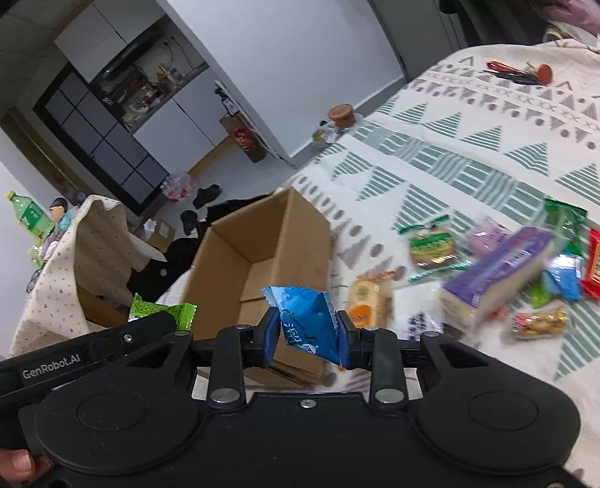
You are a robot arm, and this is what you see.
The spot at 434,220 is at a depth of 29 cm.
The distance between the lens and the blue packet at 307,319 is 13 cm.
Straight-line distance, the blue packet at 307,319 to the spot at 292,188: 22 cm.
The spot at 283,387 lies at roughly 27 cm from the camera.
